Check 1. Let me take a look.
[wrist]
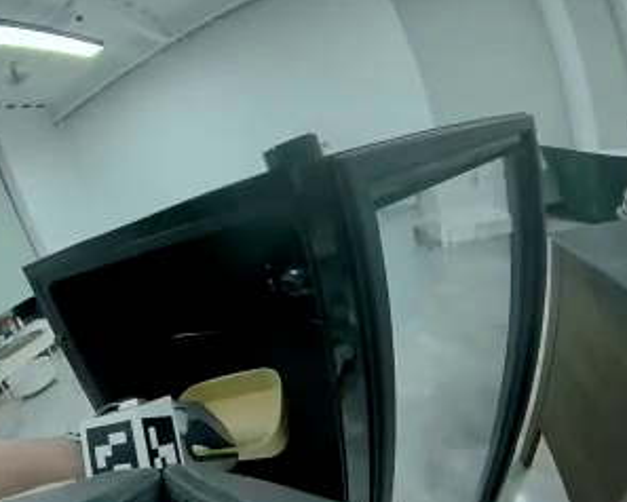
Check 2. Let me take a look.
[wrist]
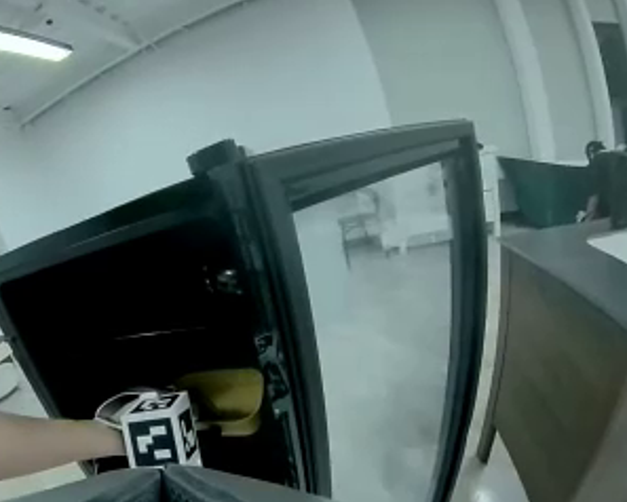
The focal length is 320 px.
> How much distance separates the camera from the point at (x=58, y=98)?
3.02 m
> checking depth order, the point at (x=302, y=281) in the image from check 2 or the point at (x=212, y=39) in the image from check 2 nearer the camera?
the point at (x=302, y=281) in the image from check 2
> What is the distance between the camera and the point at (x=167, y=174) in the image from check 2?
3.55 m
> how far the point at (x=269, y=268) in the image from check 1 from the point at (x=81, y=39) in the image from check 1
3.00 m
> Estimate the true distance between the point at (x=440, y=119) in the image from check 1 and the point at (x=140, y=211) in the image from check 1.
3.70 m
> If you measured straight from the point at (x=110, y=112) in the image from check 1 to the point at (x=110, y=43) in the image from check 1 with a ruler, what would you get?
0.92 m
